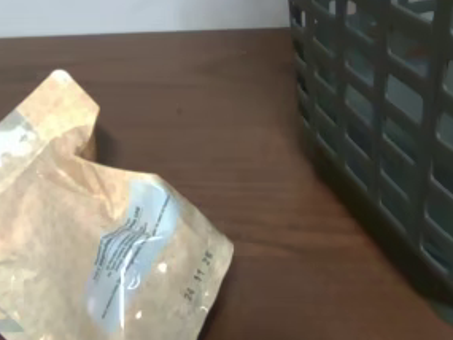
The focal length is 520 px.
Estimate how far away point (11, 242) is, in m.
0.307
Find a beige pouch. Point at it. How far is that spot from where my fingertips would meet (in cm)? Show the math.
Where the fingertips would meet: at (200, 331), depth: about 9.5 cm
Beige pouch: at (62, 240), depth: about 28.0 cm
Ahead = object depth - fingertip depth = 28.0 - 9.5 = 18.5 cm
Right of the fingertips: about -7.7 cm
Down from the fingertips: about 1.6 cm
Straight-line distance = sqrt(ahead^2 + right^2 + down^2) = sqrt(18.5^2 + (-7.7)^2 + 1.6^2) = 20.1 cm
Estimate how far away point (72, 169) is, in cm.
30.2
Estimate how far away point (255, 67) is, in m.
0.517
